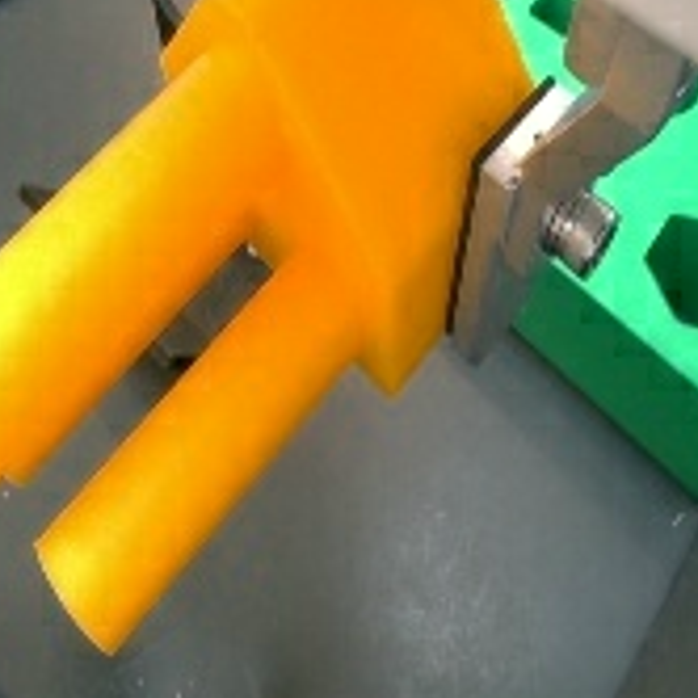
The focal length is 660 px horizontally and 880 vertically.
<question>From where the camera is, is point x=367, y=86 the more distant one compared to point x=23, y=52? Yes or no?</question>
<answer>no</answer>
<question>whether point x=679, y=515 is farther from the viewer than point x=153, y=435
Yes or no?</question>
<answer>yes</answer>
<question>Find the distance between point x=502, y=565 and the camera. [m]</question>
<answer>0.291 m</answer>
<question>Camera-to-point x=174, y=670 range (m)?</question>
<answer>0.271 m</answer>
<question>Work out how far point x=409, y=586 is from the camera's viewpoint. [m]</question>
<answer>0.287 m</answer>
